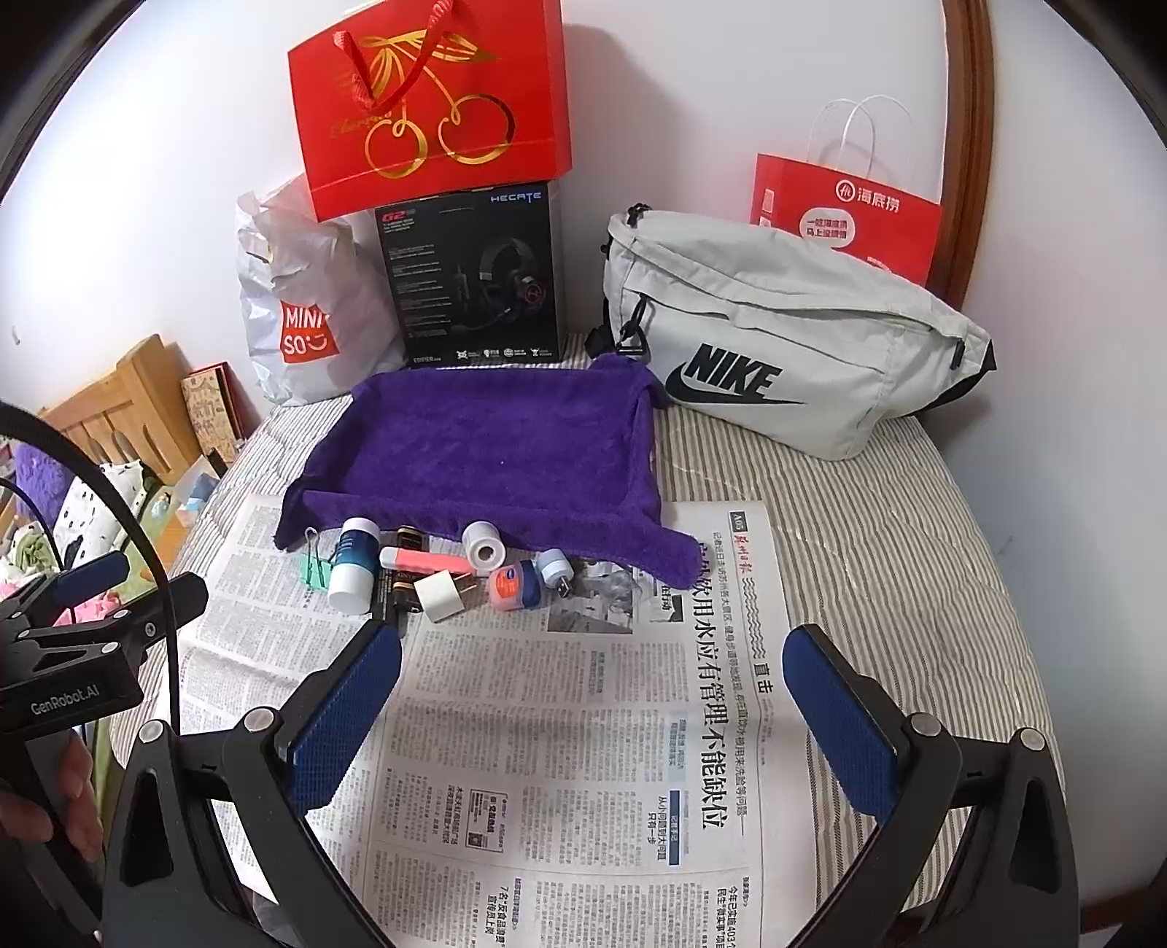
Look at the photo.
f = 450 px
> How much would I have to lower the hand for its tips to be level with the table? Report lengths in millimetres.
169 mm
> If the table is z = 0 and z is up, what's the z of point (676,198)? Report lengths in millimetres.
203 mm
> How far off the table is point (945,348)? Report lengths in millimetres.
143 mm
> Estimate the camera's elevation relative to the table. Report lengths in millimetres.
288 mm
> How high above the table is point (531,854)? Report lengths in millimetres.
0 mm
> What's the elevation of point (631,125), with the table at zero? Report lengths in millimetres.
303 mm
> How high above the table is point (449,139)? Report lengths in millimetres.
303 mm
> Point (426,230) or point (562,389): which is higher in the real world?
point (426,230)
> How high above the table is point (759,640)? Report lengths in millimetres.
0 mm
